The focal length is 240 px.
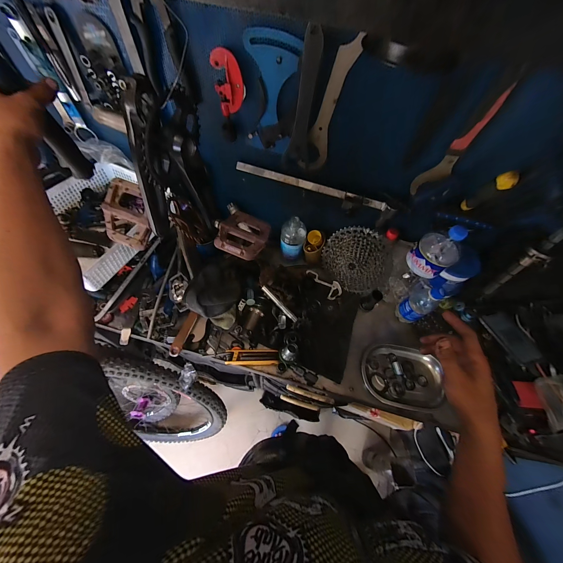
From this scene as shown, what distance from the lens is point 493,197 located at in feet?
1.525

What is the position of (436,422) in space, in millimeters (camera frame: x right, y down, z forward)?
(372, 337, 583)

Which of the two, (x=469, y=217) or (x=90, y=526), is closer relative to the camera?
(x=90, y=526)

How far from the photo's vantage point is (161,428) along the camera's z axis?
120.9 cm

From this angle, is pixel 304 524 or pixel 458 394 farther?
pixel 458 394

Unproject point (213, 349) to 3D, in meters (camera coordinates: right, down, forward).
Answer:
(-0.174, 0.173, 0.616)

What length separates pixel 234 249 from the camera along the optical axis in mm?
465

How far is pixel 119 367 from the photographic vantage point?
0.783m

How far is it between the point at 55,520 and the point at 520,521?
3.828 feet

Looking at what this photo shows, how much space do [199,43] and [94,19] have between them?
193 millimetres

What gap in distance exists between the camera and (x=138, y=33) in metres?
0.417

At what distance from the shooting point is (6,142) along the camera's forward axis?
0.291m

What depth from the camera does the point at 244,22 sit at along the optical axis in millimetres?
384

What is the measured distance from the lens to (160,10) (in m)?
0.387

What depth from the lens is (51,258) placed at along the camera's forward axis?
0.275 meters

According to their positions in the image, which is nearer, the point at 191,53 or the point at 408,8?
the point at 408,8

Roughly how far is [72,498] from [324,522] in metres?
0.202

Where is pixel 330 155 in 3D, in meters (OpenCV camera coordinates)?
(0.107, -0.274, 0.529)

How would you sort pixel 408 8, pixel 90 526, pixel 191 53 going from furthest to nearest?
pixel 191 53 > pixel 408 8 > pixel 90 526

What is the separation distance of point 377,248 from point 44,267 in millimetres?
647

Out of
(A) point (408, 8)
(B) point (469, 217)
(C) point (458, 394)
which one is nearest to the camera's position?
(A) point (408, 8)

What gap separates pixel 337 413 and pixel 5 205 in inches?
55.88

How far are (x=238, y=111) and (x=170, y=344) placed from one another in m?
0.548
